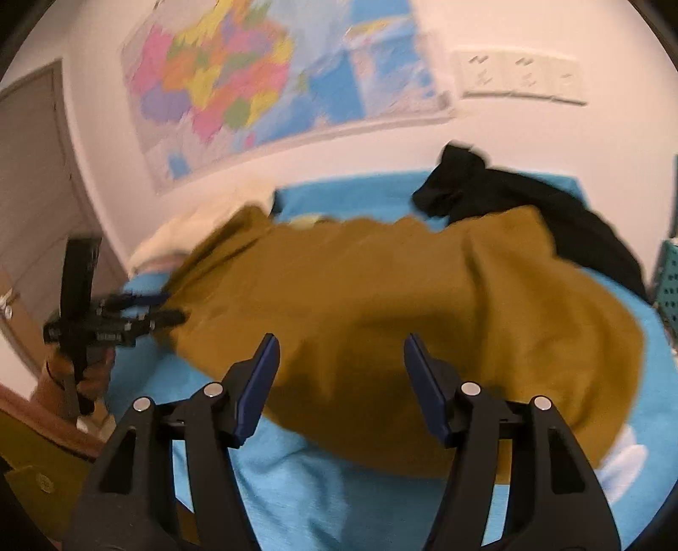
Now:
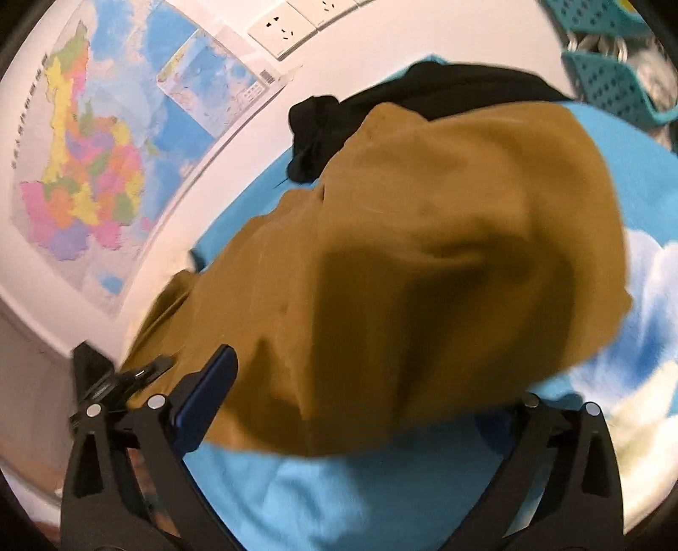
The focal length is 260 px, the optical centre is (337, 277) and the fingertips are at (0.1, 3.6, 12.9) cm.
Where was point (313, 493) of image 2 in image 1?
[329, 487]
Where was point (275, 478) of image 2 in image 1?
[294, 458]
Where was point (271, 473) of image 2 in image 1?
[291, 452]
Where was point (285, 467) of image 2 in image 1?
[309, 453]
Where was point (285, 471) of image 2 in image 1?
[308, 457]
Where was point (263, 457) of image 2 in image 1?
[285, 432]
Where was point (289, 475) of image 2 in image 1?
[312, 462]
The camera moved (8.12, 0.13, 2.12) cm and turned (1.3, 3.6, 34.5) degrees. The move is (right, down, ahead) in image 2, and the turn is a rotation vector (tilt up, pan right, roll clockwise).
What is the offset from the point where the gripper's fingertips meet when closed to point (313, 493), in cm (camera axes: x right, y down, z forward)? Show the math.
Match in image 1: (329, 487)
Lens distortion: too large to triangulate
Depth by eye ≈ 11.0 cm
Right of the camera ≈ -1.4 cm
Down from the camera ≈ 12.5 cm
From the fingertips = (right, down, depth) − fingertips = (-1.4, 12.5, 11.0) − (0.1, 3.6, 12.9) = (-1.5, 8.9, -1.9) cm
Between the fingers? no
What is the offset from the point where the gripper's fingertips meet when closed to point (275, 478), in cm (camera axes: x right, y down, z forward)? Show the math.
Match in image 1: (294, 458)
Lens distortion: too large to triangulate
Depth by eye ≈ 12.9 cm
Right of the camera ≈ -4.1 cm
Down from the camera ≈ 13.3 cm
From the fingertips = (right, down, depth) − fingertips = (-4.1, 13.3, 12.9) − (0.1, 3.6, 12.9) = (-4.2, 9.7, 0.0) cm
Between the fingers? no
